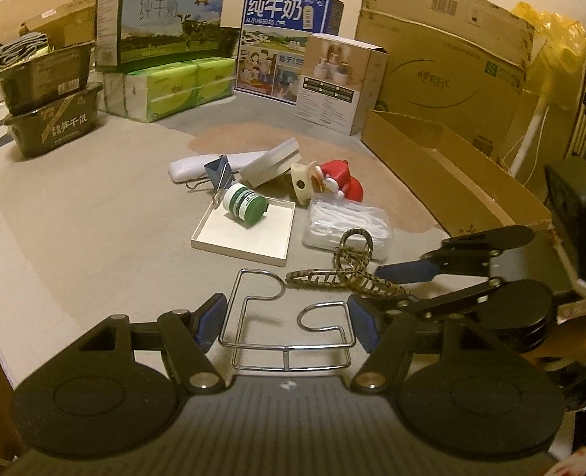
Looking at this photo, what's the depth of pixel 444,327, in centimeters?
Roughly 8.3 cm.
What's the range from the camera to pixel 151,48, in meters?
Its depth is about 0.405 m.
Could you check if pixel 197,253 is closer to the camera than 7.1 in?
no
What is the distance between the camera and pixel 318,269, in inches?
Pixel 318,269 sits about 10.0 in away.
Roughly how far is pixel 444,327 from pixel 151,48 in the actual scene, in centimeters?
Approximately 60.1 cm.
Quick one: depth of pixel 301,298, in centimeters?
Depth: 22.8 cm.
